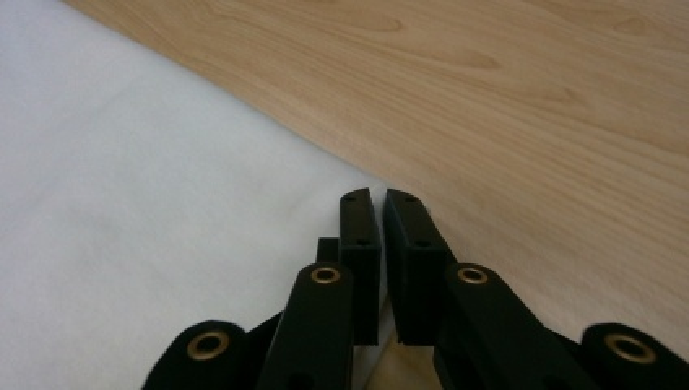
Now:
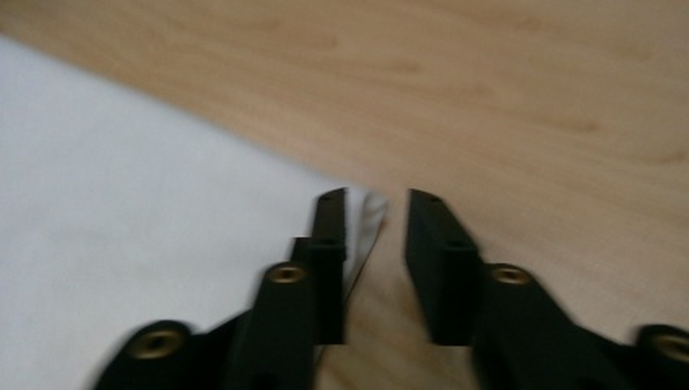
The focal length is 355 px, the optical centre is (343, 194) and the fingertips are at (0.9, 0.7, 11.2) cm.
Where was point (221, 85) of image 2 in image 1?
[268, 60]
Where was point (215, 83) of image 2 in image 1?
[261, 58]
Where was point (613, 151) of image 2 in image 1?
out of view
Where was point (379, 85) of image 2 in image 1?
[448, 77]
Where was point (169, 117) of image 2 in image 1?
[206, 92]
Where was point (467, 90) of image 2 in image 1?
[551, 93]
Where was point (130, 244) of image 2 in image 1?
[147, 236]
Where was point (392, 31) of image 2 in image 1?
[467, 19]
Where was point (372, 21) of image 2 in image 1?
[445, 6]
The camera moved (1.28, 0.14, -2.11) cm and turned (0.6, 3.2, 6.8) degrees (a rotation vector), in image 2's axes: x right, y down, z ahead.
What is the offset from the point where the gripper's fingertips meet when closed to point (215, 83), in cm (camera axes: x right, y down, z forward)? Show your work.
In image 1: (261, 58)
Lens distortion: small
Without the rotation = (261, 58) rotated by (-0.6, -3.2, -6.8) degrees = (225, 72)
Parallax in y = 72 - 83 = -11 px
Pixels from centre = 72 - 194 = -122 px
Depth = (focal length × move down - pixels from centre × move ahead) / parallax = (355 × 0.14 - (-122) × (-2.11)) / (-11) = (49.7 - 257.42) / (-11) = -207.72 / (-11) = 18.9 cm
Right of the camera = (x - centre x) × depth / focal length = (215 - 343) × 18.9 / 355 = -6.8 cm
Down from the camera = (y - centre y) × depth / focal length = (83 - 194) × 18.9 / 355 = -5.9 cm
Offset = (right, down, depth) - fingertips = (-6.8, -5.9, 18.9) - (0.9, 0.7, 11.2) = (-7.7, -6.6, 7.7) cm
Would the fingertips close on that exact spot? no
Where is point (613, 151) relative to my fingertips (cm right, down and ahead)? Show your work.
In image 1: out of view, so can't triangulate
Estimated depth ≈ 14.6 cm
Right of the camera = (x - centre x) × depth / focal length = (613 - 343) × 14.6 / 355 = 11.1 cm
Down from the camera = (y - centre y) × depth / focal length = (151 - 194) × 14.6 / 355 = -1.8 cm
Offset = (right, down, depth) - fingertips = (11.1, -1.8, 14.6) - (0.9, 0.7, 11.2) = (10.2, -2.5, 3.4) cm
Would the fingertips close on that exact spot? no
